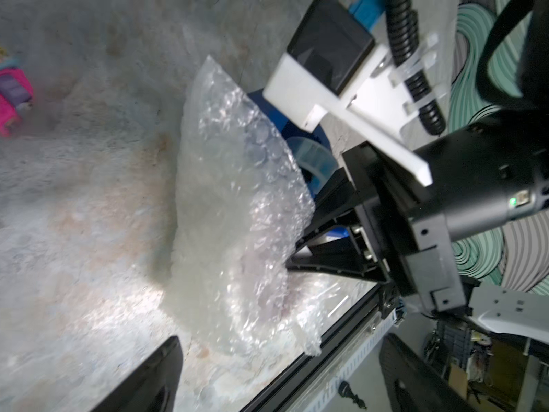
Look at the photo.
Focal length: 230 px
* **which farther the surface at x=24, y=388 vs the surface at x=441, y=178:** the surface at x=24, y=388
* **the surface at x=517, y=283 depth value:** 55.1cm
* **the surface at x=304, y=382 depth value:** 32.9cm
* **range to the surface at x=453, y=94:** 55.3cm
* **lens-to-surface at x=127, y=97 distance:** 16.2cm
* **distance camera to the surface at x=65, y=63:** 14.2cm
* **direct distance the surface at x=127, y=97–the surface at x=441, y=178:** 20.1cm
